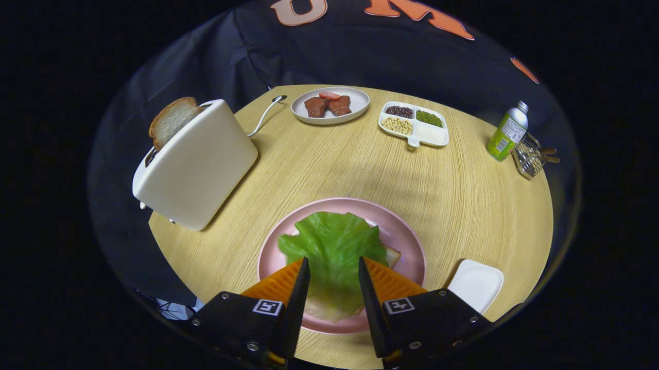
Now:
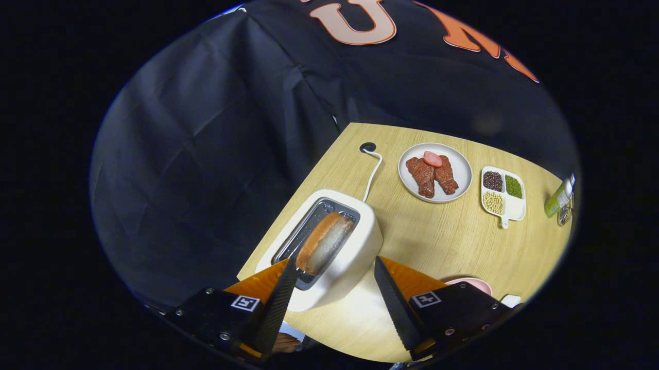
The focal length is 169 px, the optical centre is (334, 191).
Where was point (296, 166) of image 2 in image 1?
hidden
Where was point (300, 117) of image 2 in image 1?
[237, 86]
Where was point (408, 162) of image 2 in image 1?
[306, 100]
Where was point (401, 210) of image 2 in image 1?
[286, 134]
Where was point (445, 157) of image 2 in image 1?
[346, 96]
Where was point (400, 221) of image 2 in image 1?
[282, 142]
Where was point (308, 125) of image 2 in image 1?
[243, 93]
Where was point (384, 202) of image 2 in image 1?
[273, 130]
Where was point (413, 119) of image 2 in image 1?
[336, 81]
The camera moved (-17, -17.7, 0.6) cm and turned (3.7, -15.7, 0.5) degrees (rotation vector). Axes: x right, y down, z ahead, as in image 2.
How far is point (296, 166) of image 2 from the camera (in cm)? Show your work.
In image 1: hidden, so can't triangulate
Depth by eye ≈ 94.4 cm
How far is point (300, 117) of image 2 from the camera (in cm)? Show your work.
In image 1: (237, 86)
Lens distortion: too large to triangulate
Depth by eye ≈ 79.9 cm
